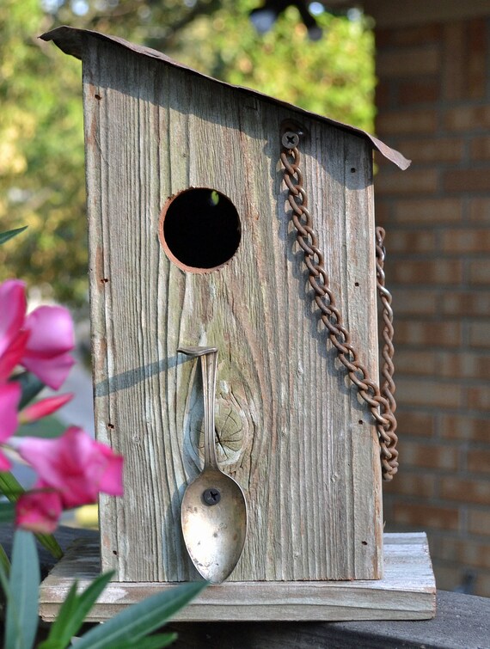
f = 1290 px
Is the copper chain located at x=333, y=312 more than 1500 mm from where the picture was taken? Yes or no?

No

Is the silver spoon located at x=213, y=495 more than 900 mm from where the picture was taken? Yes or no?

No

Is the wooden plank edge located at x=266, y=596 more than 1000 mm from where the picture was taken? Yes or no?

No

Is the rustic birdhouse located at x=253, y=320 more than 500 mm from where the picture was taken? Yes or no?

Yes

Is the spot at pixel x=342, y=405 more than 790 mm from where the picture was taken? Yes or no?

No

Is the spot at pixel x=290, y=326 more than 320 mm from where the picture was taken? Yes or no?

Yes

